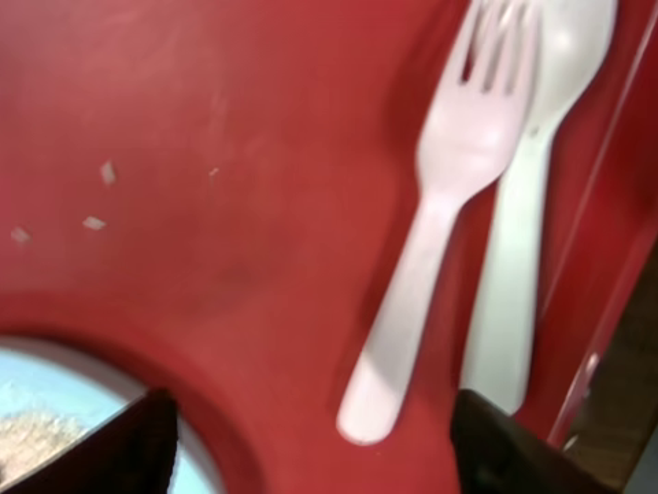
1. After applying np.flipud to the image, which would appear lower, the white plastic fork at pixel (477, 109) or the spoon at pixel (587, 33)? Answer in JSON.
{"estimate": "the spoon"}
2. In a selfie-style mirrored version of this photo, is the white plastic fork at pixel (477, 109) on the right side? Answer in JSON.
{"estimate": "no"}
3. If the wrist camera were aimed at the white plastic fork at pixel (477, 109), which way should it pan to aim at the spoon at pixel (587, 33), left or right? Answer in JSON.
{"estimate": "right"}
